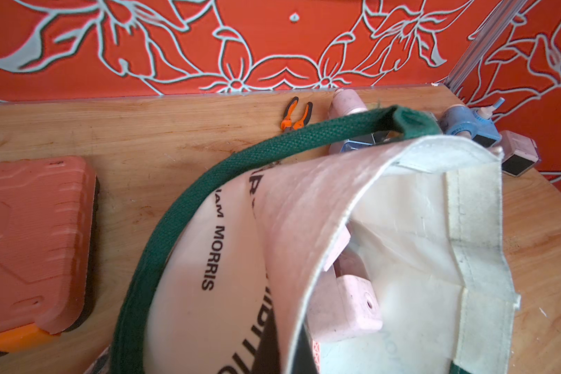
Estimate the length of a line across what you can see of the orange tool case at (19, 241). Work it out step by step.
Actual span ≈ 19.0 cm
Opposite edges: (19, 160), (19, 349)
Span in pixels = 349 − 160 = 189 px
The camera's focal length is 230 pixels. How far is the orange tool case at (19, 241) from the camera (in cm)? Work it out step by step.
Distance from the camera = focal length × actual span ÷ span in pixels = 230 × 19.0 ÷ 189 = 23.1 cm
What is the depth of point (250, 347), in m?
0.09
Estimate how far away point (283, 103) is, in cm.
51.9
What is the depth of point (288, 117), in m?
0.48
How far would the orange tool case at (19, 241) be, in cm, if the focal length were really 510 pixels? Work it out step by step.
Distance from the camera = focal length × actual span ÷ span in pixels = 510 × 19.0 ÷ 189 = 51.3 cm
